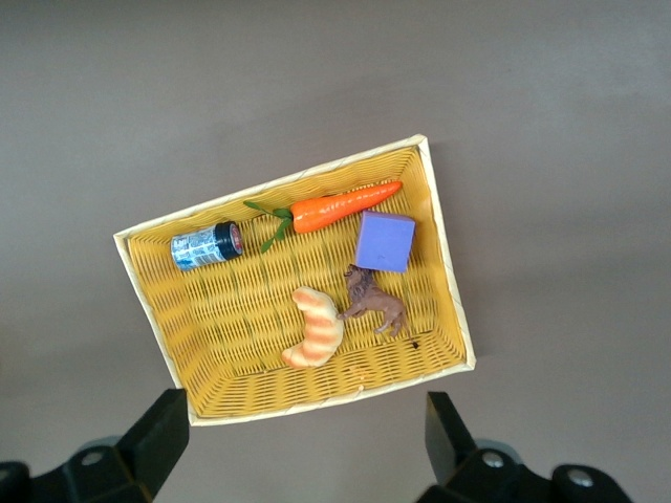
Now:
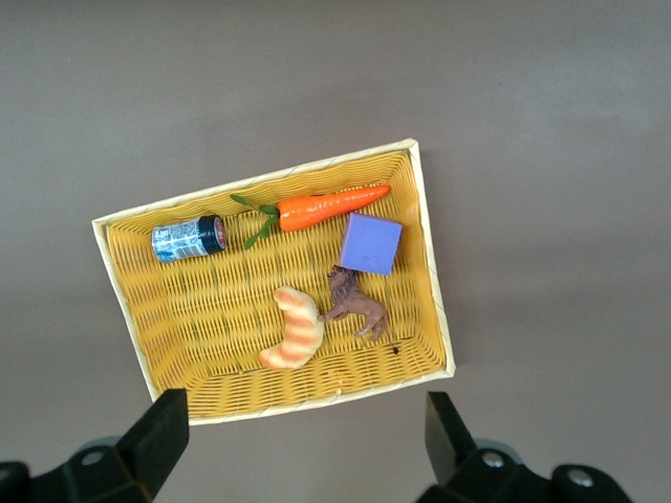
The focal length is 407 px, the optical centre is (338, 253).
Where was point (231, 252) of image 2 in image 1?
[248, 256]
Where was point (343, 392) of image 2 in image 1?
[365, 388]
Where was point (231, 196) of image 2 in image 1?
[244, 203]
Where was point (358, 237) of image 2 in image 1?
[371, 236]
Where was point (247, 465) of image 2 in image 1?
[277, 460]
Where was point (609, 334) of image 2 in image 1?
[635, 319]
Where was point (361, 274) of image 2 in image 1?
[377, 271]
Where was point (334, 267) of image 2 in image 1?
[350, 266]
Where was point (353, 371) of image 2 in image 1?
[375, 367]
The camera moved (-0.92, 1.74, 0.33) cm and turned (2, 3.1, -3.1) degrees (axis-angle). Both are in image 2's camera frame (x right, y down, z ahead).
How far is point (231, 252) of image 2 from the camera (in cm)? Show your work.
Match in image 1: (248, 256)
Lens distortion: small
Corrected for the turn = (248, 256) rotated by (-2, -3.1, 3.1) degrees = (224, 265)
Shift in y = 265 - 252 = 13 px
Pixels from centre = 265 - 253 = 12 px
Depth = (focal length * move down - pixels from centre * move ahead) / shift = (407 * 1.74 - 12 * 0.33) / 13 = (708.18 - 3.96) / 13 = 704.22 / 13 = 54.2 cm
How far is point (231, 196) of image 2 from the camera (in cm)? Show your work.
Match in image 1: (244, 203)
Lens distortion: small
Corrected for the turn = (244, 203) rotated by (-2, -3.1, 3.1) degrees = (223, 211)
Shift in y = 211 - 196 = 15 px
Pixels from centre = 211 - 253 = -42 px
Depth = (focal length * move down - pixels from centre * move ahead) / shift = (407 * 1.74 - (-42) * 0.33) / 15 = (708.18 - (-13.86)) / 15 = 722.04 / 15 = 48.1 cm
